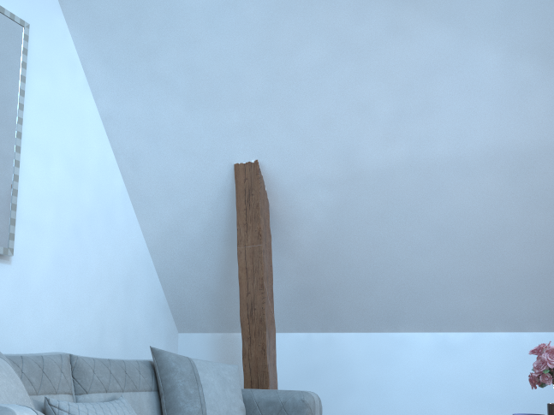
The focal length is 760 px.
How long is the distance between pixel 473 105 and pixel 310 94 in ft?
2.68

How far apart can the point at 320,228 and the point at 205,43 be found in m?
1.22

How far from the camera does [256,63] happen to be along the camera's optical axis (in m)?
3.98

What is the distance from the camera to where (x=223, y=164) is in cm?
435

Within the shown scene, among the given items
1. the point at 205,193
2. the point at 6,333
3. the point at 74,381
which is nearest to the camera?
the point at 74,381

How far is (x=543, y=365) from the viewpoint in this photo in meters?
2.55

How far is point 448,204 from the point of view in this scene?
4064 mm

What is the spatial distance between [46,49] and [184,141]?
2.93ft

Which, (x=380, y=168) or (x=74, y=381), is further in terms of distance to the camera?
(x=380, y=168)

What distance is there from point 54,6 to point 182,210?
136cm

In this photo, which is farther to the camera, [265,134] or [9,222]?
[265,134]

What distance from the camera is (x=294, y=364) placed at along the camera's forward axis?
477cm

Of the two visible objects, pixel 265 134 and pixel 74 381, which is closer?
pixel 74 381

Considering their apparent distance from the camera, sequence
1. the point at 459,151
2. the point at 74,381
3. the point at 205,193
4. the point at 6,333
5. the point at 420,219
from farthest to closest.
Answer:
1. the point at 205,193
2. the point at 420,219
3. the point at 459,151
4. the point at 6,333
5. the point at 74,381

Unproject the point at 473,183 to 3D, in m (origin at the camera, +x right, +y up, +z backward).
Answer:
(1.01, 0.12, -3.96)

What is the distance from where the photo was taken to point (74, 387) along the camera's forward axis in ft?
10.00

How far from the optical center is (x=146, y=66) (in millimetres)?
4179

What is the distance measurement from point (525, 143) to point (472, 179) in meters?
0.32

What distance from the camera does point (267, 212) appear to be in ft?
14.3

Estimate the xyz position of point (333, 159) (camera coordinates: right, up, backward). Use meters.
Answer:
(0.30, 0.26, -4.13)

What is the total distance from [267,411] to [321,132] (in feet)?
4.85

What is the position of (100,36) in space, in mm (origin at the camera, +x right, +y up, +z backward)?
(-966, 935, -4172)

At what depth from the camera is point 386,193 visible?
414cm
